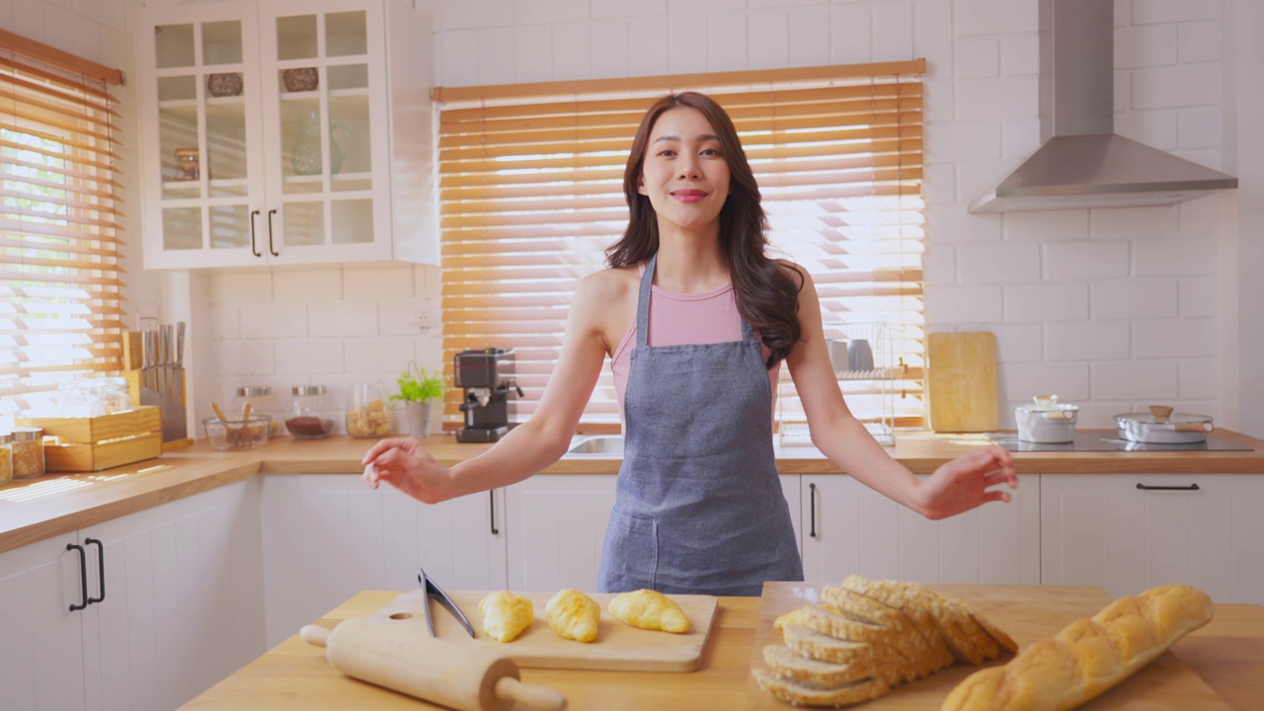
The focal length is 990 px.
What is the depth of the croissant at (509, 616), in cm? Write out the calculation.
Edges: (479, 614), (534, 614)
True size ~ 7.0 cm
Size in the image = 534 - 479 = 55 px
Depth = focal length * true size / size in the image = 990 * 7.0 / 55 = 126.0 cm
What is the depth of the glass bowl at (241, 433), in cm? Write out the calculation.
Edges: (205, 433), (269, 429)
True size ~ 21.3 cm
Size in the image = sqrt((269 - 205)**2 + (433 - 429)**2) = 64 px
Depth = focal length * true size / size in the image = 990 * 21.3 / 64 = 329.5 cm
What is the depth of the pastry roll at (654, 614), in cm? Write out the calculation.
Edges: (608, 606), (688, 617)
True size ~ 10.5 cm
Size in the image = sqrt((688 - 608)**2 + (617 - 606)**2) = 81 px
Depth = focal length * true size / size in the image = 990 * 10.5 / 81 = 128.3 cm
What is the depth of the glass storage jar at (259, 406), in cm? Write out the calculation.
Edges: (228, 412), (284, 412)
True size ~ 20.4 cm
Size in the image = 284 - 228 = 56 px
Depth = focal length * true size / size in the image = 990 * 20.4 / 56 = 360.6 cm
